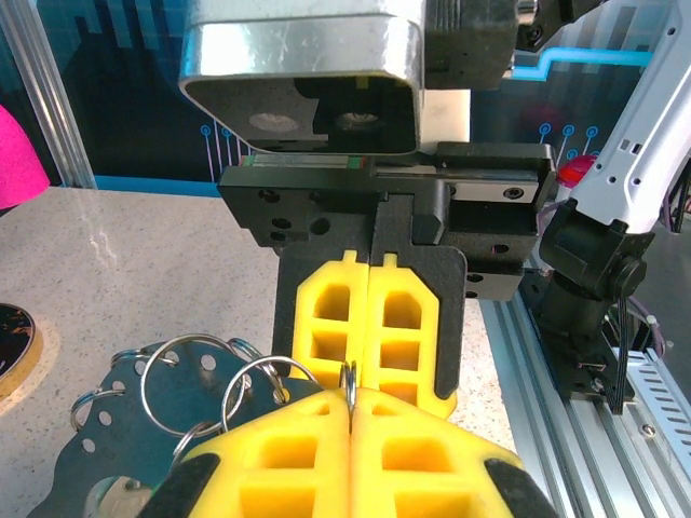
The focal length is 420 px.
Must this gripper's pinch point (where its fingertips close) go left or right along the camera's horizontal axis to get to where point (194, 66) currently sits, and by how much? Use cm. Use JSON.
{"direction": "left", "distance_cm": 2.8}

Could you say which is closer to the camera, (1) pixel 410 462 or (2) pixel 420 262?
(1) pixel 410 462

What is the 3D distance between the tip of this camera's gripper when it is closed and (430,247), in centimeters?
4.8

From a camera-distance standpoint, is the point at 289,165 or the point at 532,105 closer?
the point at 289,165

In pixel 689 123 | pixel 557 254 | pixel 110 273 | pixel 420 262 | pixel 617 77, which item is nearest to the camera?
pixel 420 262

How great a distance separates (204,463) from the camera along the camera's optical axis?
6.3 centimetres

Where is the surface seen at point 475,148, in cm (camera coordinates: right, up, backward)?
(3.9, 3.3, -12.7)

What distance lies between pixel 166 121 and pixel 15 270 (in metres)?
0.33

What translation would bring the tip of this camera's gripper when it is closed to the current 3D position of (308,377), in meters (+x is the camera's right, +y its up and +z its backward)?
(-0.011, 0.004, -0.016)

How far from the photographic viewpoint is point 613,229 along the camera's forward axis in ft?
1.19

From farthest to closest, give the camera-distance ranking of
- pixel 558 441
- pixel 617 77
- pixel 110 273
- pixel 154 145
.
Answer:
pixel 154 145, pixel 617 77, pixel 110 273, pixel 558 441

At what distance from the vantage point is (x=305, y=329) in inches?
4.48

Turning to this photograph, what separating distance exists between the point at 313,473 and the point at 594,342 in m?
0.46

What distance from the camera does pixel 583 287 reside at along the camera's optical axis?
0.40m

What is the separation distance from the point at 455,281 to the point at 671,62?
1.121 feet

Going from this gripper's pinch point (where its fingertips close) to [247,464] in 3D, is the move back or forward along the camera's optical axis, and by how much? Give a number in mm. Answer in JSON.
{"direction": "back", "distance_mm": 28}

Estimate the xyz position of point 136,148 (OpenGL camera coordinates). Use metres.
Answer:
(-0.373, 0.196, -0.745)

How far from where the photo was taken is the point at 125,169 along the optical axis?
772 millimetres

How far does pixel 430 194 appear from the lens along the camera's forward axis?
0.12 metres

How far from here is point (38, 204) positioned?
2.179 feet

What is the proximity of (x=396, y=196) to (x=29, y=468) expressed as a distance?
38.4 cm

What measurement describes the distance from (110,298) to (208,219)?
0.20m

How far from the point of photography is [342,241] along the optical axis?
12.1 centimetres

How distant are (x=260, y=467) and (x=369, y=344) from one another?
48 millimetres

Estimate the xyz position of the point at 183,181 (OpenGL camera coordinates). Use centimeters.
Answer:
(-29.8, 14.0, -76.8)

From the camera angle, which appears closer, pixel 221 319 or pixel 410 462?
pixel 410 462

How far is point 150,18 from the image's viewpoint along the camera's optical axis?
62.0 cm
